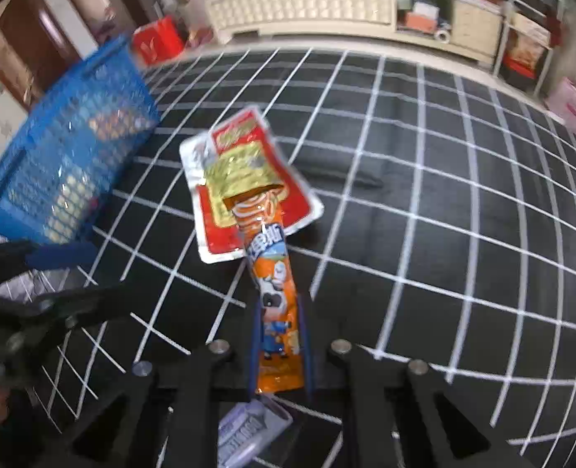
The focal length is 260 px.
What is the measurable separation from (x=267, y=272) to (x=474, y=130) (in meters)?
0.239

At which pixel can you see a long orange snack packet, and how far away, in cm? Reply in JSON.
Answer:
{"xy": [273, 282], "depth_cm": 11.3}

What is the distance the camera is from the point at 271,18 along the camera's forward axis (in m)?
1.113

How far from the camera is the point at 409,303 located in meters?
0.140

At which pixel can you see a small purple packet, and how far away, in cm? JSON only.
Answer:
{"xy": [248, 436], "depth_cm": 10.5}

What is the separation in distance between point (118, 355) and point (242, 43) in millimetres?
1769

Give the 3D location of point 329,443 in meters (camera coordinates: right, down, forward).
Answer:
(0.026, 0.124, 0.111)

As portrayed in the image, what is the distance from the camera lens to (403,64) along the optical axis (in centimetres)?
24.7

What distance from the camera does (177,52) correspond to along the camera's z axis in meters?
1.506

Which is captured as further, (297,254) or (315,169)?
(315,169)

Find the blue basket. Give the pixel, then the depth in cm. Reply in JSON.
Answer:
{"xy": [70, 159], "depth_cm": 16.7}

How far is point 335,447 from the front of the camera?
0.109m

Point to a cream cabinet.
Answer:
(303,5)

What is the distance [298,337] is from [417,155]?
172 millimetres

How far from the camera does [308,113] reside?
0.746ft

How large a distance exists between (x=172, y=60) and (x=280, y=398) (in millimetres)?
2172

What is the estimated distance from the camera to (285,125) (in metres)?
0.225

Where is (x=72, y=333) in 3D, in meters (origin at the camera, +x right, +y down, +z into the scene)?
(-0.214, 0.101, 0.171)

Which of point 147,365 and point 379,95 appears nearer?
point 147,365

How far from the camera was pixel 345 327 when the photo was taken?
142 millimetres

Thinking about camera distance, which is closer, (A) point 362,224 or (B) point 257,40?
(A) point 362,224
